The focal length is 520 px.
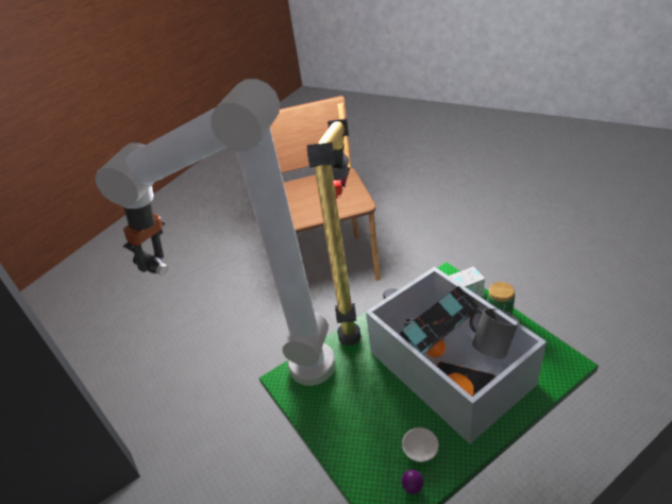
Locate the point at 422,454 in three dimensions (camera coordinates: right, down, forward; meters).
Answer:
(0.209, 0.488, 1.270)

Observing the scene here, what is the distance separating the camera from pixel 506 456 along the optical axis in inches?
75.30

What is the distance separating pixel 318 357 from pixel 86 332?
1775 millimetres

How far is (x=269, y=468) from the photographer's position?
1.99 m

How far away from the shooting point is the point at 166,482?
6.572ft

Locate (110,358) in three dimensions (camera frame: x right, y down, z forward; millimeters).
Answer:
(-1078, 509, 2516)

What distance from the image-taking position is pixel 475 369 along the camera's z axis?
1437 millimetres

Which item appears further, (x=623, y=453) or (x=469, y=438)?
(x=623, y=453)

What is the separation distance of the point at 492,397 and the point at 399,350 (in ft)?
0.84

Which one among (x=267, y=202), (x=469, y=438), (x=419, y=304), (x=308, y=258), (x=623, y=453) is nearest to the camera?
(x=267, y=202)

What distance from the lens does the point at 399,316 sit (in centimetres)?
151.5

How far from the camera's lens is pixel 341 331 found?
5.117ft

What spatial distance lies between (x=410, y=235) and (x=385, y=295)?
4.862 feet

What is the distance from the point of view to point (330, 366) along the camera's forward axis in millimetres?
1467

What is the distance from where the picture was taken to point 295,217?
2.43m

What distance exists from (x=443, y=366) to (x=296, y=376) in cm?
41.0

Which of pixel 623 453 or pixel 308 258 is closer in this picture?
pixel 623 453

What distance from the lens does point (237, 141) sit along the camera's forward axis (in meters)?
1.00

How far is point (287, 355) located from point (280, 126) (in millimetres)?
1377

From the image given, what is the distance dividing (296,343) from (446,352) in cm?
43.7

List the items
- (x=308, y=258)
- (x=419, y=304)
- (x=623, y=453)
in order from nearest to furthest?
(x=419, y=304) → (x=623, y=453) → (x=308, y=258)

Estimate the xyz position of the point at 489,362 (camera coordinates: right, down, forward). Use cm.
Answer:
(42.5, 30.4, 145.0)

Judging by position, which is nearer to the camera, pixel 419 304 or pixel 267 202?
pixel 267 202
